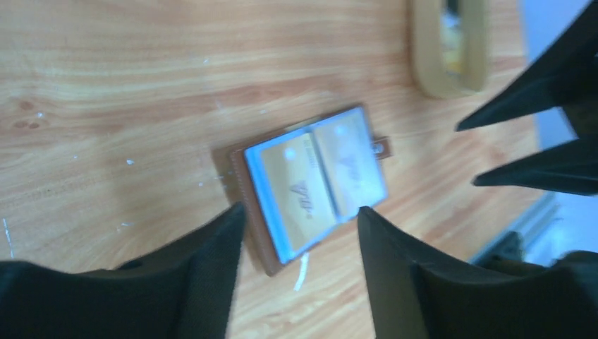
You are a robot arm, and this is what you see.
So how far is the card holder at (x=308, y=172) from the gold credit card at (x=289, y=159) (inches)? approximately 0.9 in
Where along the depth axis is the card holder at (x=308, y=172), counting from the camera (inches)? approximately 10.1 in
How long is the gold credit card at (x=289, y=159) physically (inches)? approximately 3.3 in
